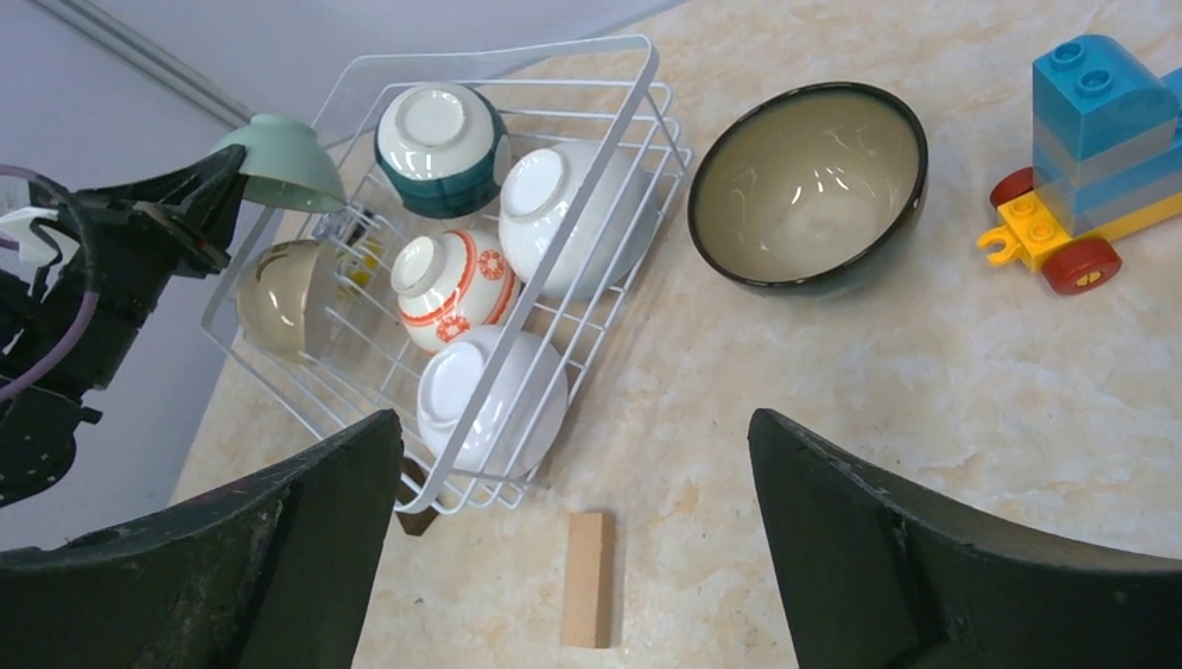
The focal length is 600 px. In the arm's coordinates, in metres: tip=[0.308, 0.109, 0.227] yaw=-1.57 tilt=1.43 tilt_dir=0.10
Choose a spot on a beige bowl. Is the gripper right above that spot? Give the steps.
Beige bowl: pixel (283, 293)
Going straight down, the gripper lands at: (815, 558)
Gap right in the image ≈ -0.354 m
Gap up in the image ≈ 0.223 m
Image right, in the arm's axes = (cos(yaw), sin(yaw)) = (cos(-1.57), sin(-1.57)) = (0.001, -1.000)
Image up, in the arm's axes = (-sin(yaw), cos(yaw)) = (1.000, 0.001)
Move = gap right × image right + gap up × image up = -0.354 × (0.001, -1.000) + 0.223 × (1.000, 0.001) = (0.223, 0.354) m
New position = tip + move = (0.308, 0.109) + (0.223, 0.354) = (0.531, 0.463) m
Distance to move = √(0.223² + 0.354²) = 0.418 m
Lined up (within 0.02 m)? 0.418 ≥ 0.02, so no
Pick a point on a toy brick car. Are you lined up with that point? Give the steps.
Toy brick car: pixel (1086, 154)
Going straight down, the gripper lands at: (815, 558)
Gap right in the image ≈ 0.148 m
Gap up in the image ≈ 0.114 m
Image right, in the arm's axes = (cos(yaw), sin(yaw)) = (cos(-1.57), sin(-1.57)) = (0.001, -1.000)
Image up, in the arm's axes = (-sin(yaw), cos(yaw)) = (1.000, 0.001)
Move = gap right × image right + gap up × image up = 0.148 × (0.001, -1.000) + 0.114 × (1.000, 0.001) = (0.114, -0.148) m
New position = tip + move = (0.308, 0.109) + (0.114, -0.148) = (0.422, -0.039) m
Distance to move = √(0.114² + (-0.148)²) = 0.187 m
Lined up (within 0.02 m)? 0.187 ≥ 0.02, so no
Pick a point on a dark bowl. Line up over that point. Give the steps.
Dark bowl: pixel (809, 181)
Going straight down, the gripper lands at: (815, 558)
Gap right in the image ≈ 0.044 m
Gap up in the image ≈ 0.206 m
Image right, in the arm's axes = (cos(yaw), sin(yaw)) = (cos(-1.57), sin(-1.57)) = (0.001, -1.000)
Image up, in the arm's axes = (-sin(yaw), cos(yaw)) = (1.000, 0.001)
Move = gap right × image right + gap up × image up = 0.044 × (0.001, -1.000) + 0.206 × (1.000, 0.001) = (0.206, -0.044) m
New position = tip + move = (0.308, 0.109) + (0.206, -0.044) = (0.514, 0.065) m
Distance to move = √(0.206² + (-0.044)²) = 0.211 m
Lined up before the move (within 0.02 m)? 0.211 ≥ 0.02, so no
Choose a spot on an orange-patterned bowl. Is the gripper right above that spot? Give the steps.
Orange-patterned bowl: pixel (453, 289)
Going straight down, the gripper lands at: (815, 558)
Gap right in the image ≈ -0.202 m
Gap up in the image ≈ 0.195 m
Image right, in the arm's axes = (cos(yaw), sin(yaw)) = (cos(-1.57), sin(-1.57)) = (0.001, -1.000)
Image up, in the arm's axes = (-sin(yaw), cos(yaw)) = (1.000, 0.001)
Move = gap right × image right + gap up × image up = -0.202 × (0.001, -1.000) + 0.195 × (1.000, 0.001) = (0.195, 0.202) m
New position = tip + move = (0.308, 0.109) + (0.195, 0.202) = (0.503, 0.311) m
Distance to move = √(0.195² + 0.202²) = 0.281 m
Lined up (within 0.02 m)? 0.281 ≥ 0.02, so no
